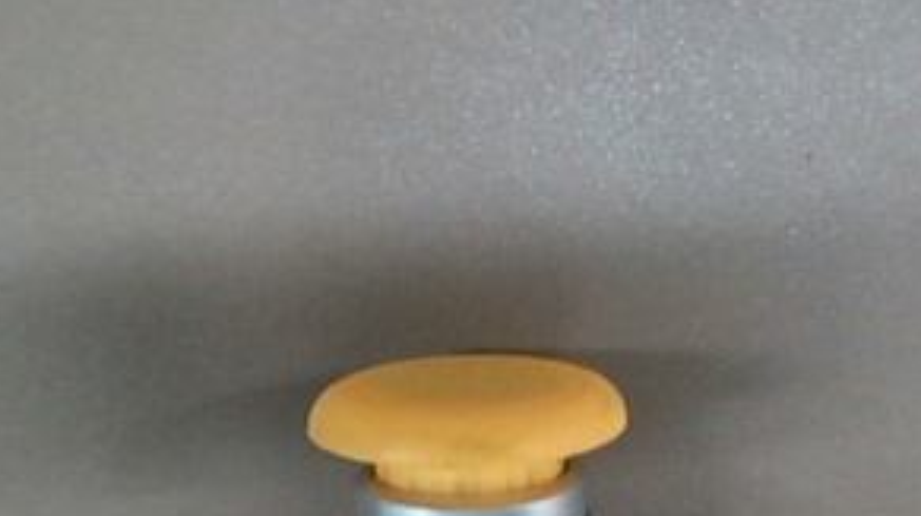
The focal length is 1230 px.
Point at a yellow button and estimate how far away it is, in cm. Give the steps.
Position in the image: (476, 428)
Edge pixels: (308, 430), (621, 430)
Size in pixels = 621 - 308 = 313 px
Actual size ≈ 4.0 cm
Depth = focal length × actual size / size in pixels = 1230 × 4.0 / 313 = 15.7 cm
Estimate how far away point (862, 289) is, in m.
0.176
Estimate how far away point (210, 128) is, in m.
0.170
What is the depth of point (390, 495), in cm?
15.5
